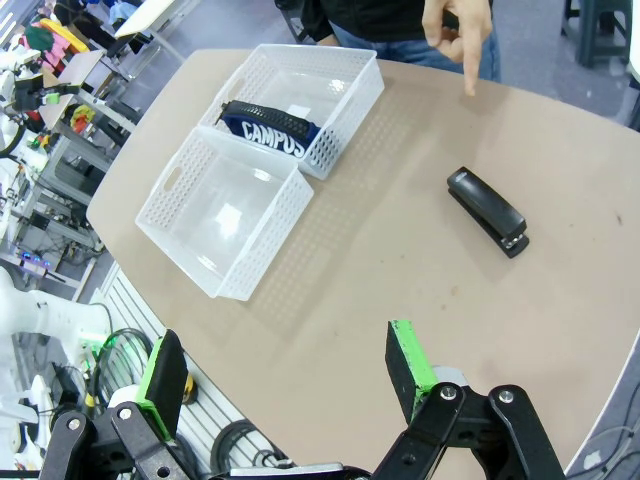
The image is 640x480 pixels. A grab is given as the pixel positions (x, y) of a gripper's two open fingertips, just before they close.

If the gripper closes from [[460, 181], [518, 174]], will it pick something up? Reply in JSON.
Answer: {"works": false, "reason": "finger_hits_object"}

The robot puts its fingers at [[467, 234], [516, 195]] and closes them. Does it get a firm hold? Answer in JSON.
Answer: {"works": true}

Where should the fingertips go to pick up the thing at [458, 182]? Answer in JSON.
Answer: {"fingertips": [[457, 214], [517, 204]]}

